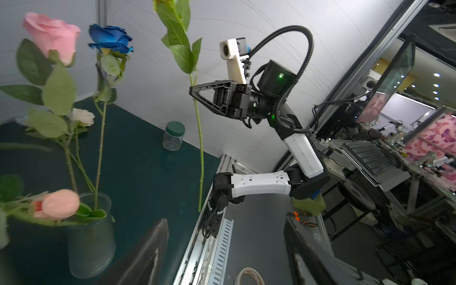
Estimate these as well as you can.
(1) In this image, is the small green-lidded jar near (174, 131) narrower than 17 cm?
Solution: Yes
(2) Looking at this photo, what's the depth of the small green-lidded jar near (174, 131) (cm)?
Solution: Close to 69.0 cm.
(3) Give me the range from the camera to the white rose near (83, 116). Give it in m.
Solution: It's about 0.634 m away.
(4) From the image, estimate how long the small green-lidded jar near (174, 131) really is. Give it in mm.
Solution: Around 131 mm long.
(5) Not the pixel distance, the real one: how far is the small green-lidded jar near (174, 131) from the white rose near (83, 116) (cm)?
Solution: Approximately 35.7 cm.
